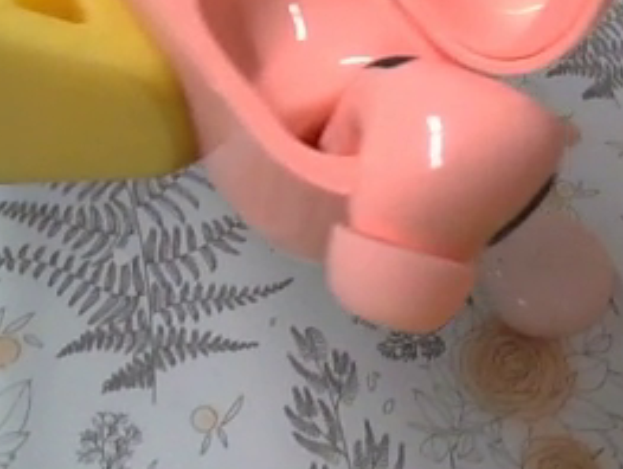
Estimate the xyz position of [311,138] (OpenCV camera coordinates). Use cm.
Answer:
(0.0, -0.9, 8.8)

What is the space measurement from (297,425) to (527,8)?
234 millimetres

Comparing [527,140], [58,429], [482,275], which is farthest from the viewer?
[482,275]

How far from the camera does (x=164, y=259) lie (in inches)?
13.14

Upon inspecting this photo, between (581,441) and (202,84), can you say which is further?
(581,441)

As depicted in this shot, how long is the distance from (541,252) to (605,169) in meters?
0.073

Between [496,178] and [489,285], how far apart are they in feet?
0.829

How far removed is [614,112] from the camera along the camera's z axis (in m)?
0.391

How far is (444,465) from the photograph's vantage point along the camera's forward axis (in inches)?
11.50

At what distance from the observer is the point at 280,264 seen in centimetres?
33.5

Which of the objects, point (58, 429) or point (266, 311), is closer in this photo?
point (58, 429)

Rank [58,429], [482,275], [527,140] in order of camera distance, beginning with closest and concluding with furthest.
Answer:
1. [527,140]
2. [58,429]
3. [482,275]

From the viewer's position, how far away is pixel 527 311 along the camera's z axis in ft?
1.018

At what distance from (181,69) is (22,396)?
0.771 ft

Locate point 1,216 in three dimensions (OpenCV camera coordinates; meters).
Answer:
(-0.104, -0.006, 0.340)

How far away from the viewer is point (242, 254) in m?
0.337

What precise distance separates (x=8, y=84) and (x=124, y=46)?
0.040 feet

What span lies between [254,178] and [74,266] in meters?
0.253

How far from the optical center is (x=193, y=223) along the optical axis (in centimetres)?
34.3

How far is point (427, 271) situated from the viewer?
76mm

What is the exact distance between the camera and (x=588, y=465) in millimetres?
294

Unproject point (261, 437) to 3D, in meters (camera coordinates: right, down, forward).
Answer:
(-0.015, 0.063, 0.296)

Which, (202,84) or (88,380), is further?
(88,380)
